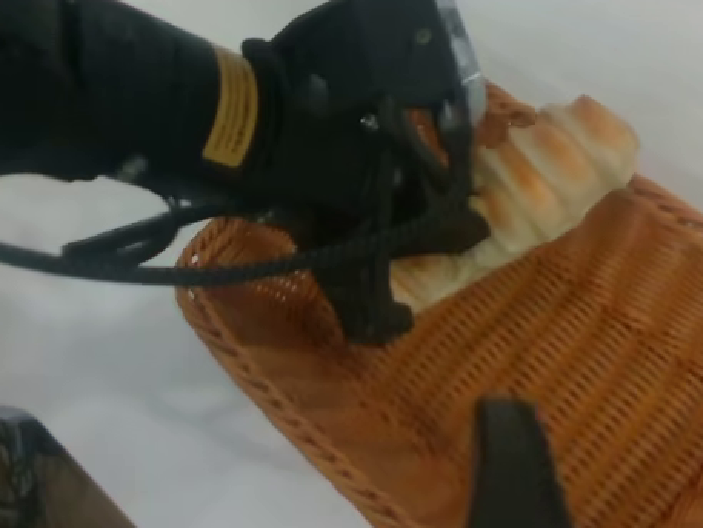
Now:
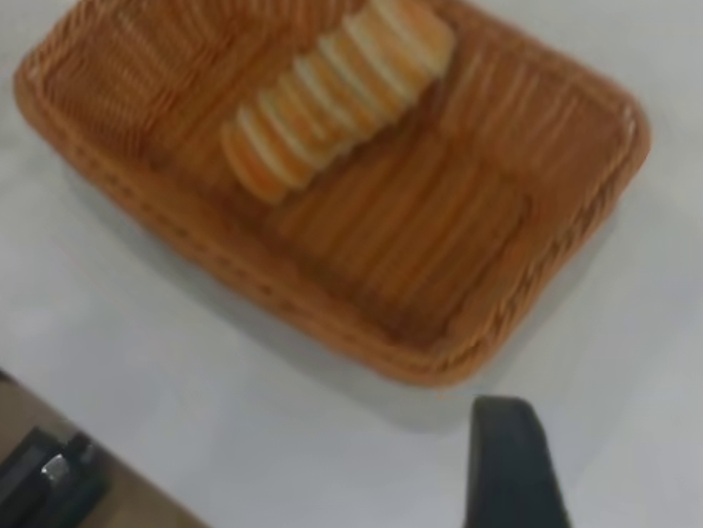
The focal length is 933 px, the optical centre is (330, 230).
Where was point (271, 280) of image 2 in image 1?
[419, 526]
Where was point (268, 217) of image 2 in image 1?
[429, 410]
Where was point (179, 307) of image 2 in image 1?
[332, 500]
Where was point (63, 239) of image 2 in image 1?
[221, 412]
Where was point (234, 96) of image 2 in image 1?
hidden
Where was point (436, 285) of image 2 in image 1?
[616, 510]
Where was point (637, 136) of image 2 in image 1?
out of view
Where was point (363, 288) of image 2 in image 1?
hidden
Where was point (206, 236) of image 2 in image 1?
[353, 461]
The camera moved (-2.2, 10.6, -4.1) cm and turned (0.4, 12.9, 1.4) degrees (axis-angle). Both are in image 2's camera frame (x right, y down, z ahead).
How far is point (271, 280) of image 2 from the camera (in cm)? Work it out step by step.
Same point in image 1: (419, 526)
Lens distortion: small
With the camera's turn undone = (419, 526) rotated by (-0.4, -12.9, -1.4) degrees = (215, 534)
Parallax in y = 534 − 280 = 254 px
Pixels from centre = 534 − 230 = 304 px
Depth = (focal length × move down − pixels from centre × move ahead) ÷ parallax = (933 × 10.6 − 304 × (-4.1)) ÷ 254 = (9889.8 − (-1246.4)) ÷ 254 = 11136.2 ÷ 254 = 43.8 cm
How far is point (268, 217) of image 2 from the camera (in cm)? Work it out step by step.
Same point in image 1: (429, 410)
Lens distortion: small
With the camera's turn undone = (429, 410) rotated by (-0.4, -12.9, -1.4) degrees = (223, 417)
Parallax in y = 417 − 217 = 200 px
Pixels from centre = 417 − 230 = 187 px
Depth = (focal length × move down − pixels from centre × move ahead) ÷ parallax = (933 × 10.6 − 187 × (-4.1)) ÷ 200 = (9889.8 − (-766.7)) ÷ 200 = 10656.5 ÷ 200 = 53.3 cm
